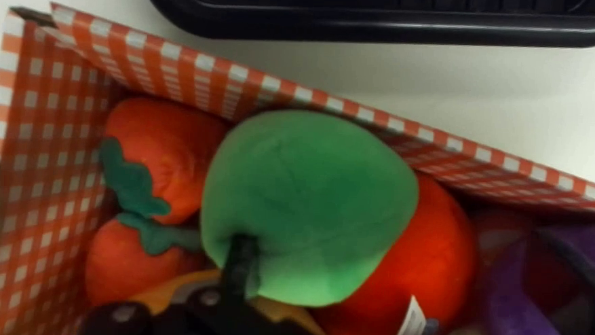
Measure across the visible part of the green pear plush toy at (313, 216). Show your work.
True size: about 6.4 cm
Edges: (219, 147), (377, 264)
Size in the image = sqrt((377 - 219)^2 + (264 - 147)^2) = 197 px
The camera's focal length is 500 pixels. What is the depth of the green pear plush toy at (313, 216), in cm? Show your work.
Depth = focal length * true size / size in the image = 500 * 6.4 / 197 = 16.2 cm
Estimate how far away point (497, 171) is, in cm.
17.3
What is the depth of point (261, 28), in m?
0.221
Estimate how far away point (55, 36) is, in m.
0.156
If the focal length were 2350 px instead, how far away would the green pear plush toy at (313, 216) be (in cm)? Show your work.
Depth = focal length * true size / size in the image = 2350 * 6.4 / 197 = 76.3 cm
